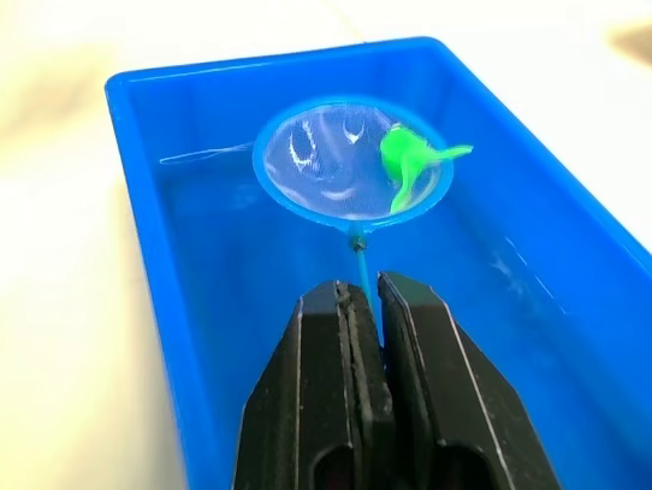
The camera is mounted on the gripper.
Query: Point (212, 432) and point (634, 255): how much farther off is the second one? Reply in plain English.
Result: About 5.1 cm further away.
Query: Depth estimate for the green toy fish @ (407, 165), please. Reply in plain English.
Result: Roughly 17.6 cm from the viewpoint.
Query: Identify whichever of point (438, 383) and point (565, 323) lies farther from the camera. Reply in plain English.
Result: It would be point (565, 323).
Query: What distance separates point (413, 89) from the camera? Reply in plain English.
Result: I'd say 27.7 cm.
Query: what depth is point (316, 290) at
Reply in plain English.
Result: It's about 8.2 cm away.
